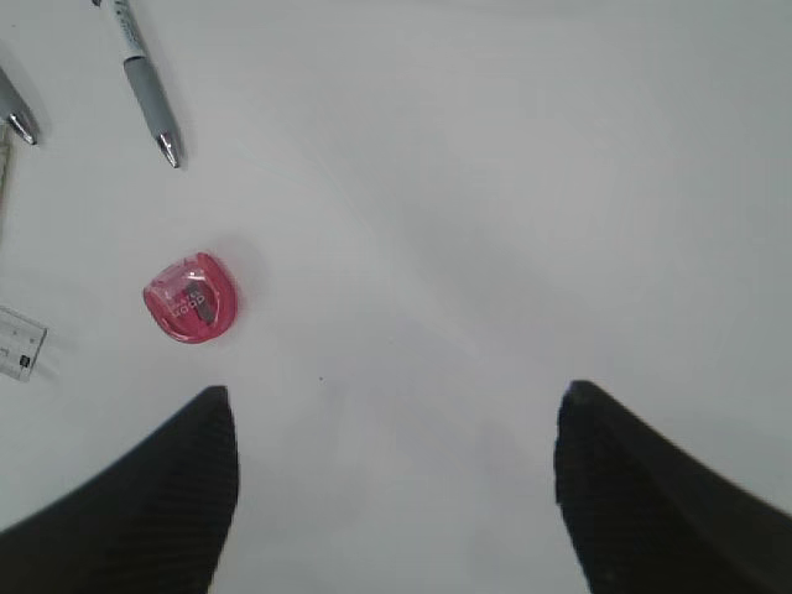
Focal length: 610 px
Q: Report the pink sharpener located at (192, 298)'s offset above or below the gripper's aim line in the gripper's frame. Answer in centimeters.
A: Down by 6 centimeters
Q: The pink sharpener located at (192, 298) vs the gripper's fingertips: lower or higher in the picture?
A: Higher
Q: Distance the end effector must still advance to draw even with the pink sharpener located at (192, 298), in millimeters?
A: 163 millimeters
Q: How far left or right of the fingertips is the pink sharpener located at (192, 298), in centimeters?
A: Left by 9 centimeters
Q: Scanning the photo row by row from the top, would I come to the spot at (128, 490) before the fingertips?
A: No
